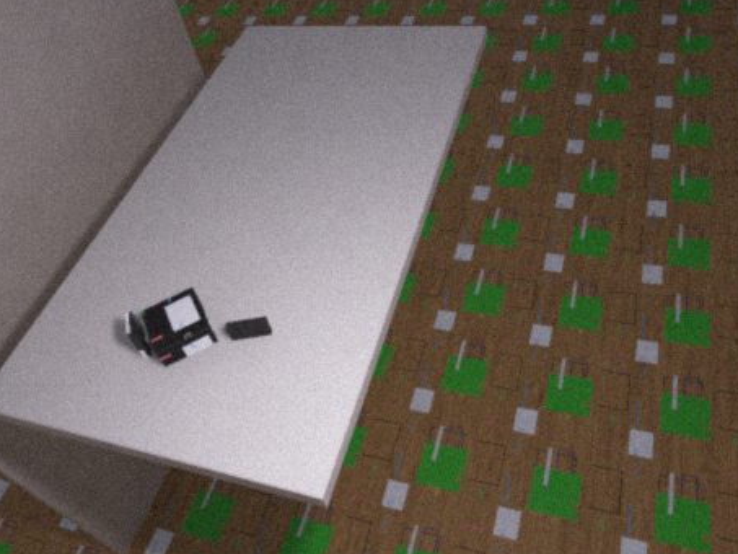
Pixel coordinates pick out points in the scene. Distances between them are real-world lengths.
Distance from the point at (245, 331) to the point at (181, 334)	3.2 inches
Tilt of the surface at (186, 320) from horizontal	0 deg
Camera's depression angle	49 deg
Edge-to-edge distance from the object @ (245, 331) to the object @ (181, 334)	0.7 inches
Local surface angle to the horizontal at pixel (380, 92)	0 deg
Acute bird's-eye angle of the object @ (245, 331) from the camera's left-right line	5 deg
